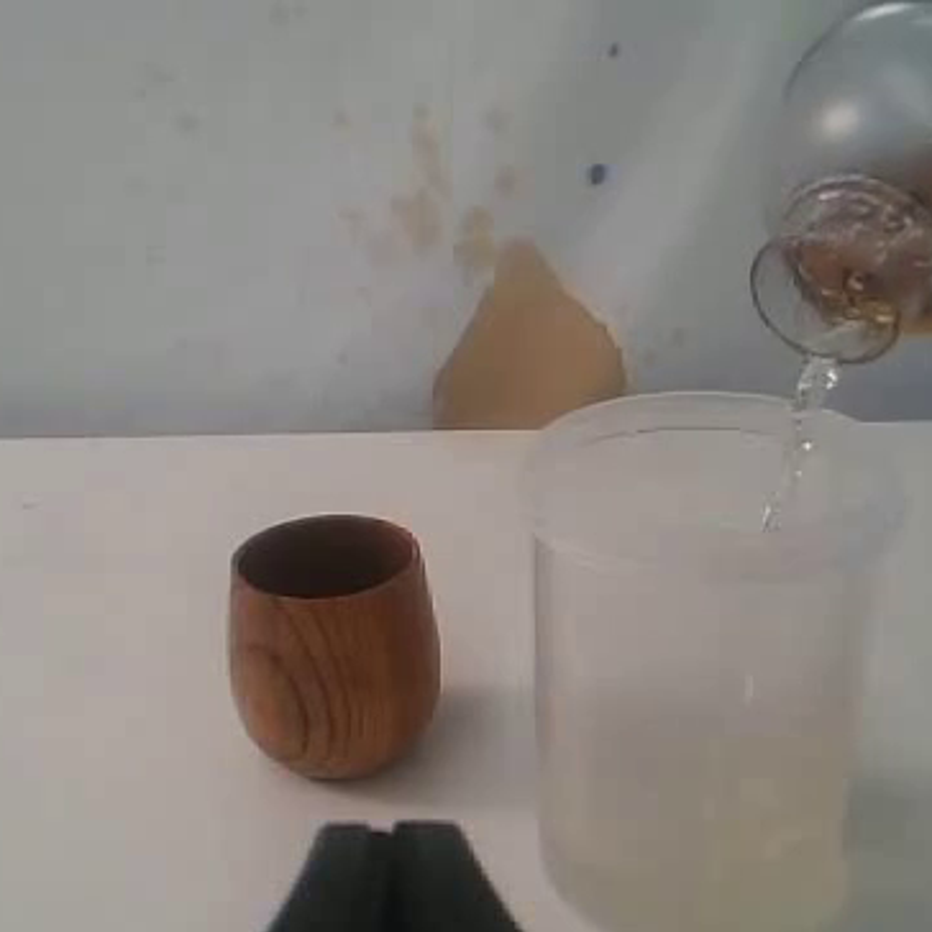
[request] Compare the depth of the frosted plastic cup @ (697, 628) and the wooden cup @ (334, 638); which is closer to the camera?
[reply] frosted plastic cup
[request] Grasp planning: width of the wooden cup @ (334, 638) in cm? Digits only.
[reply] 7.1
